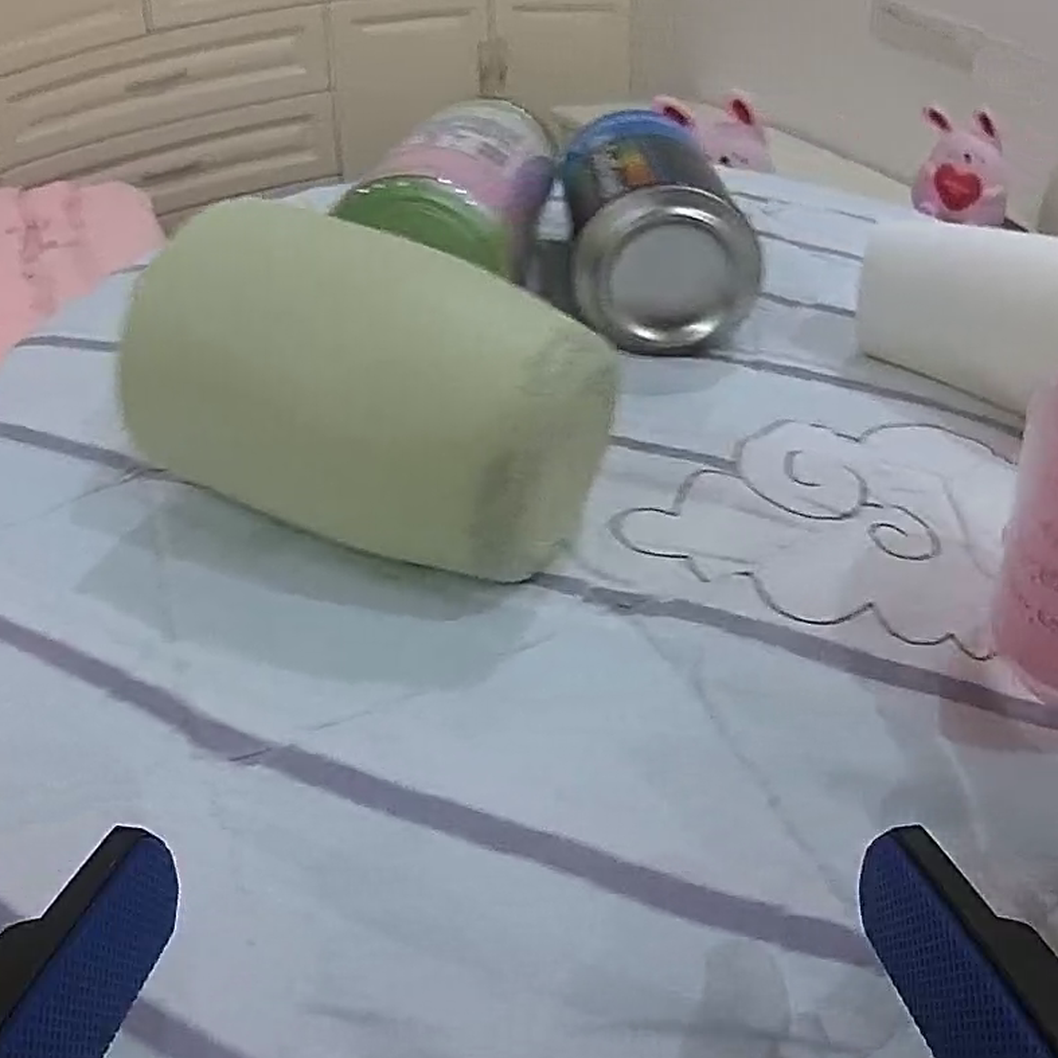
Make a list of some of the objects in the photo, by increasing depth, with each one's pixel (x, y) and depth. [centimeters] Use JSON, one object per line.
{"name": "pink and green can", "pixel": [473, 183], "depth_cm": 23.5}
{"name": "dark metal can", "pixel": [666, 261], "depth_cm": 24.8}
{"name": "pink rabbit toy", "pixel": [733, 136], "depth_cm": 61.4}
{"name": "pink rabbit toy", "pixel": [963, 178], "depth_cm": 73.1}

